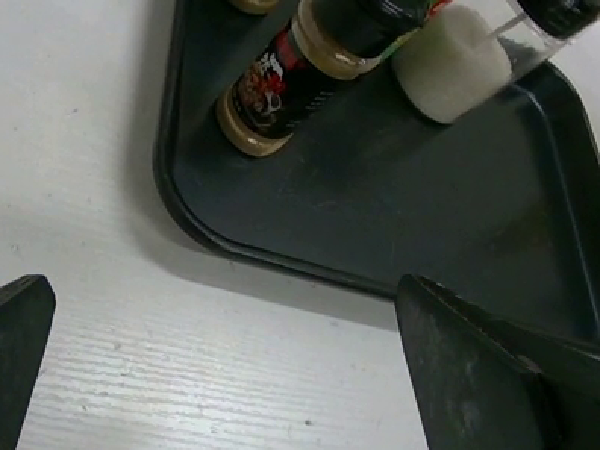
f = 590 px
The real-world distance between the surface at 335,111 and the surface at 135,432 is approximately 210 mm.
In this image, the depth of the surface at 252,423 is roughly 232 mm.
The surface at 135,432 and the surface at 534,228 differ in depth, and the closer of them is the surface at 135,432.
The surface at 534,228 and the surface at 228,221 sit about 243 mm from each other.
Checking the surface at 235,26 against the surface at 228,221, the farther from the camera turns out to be the surface at 235,26.
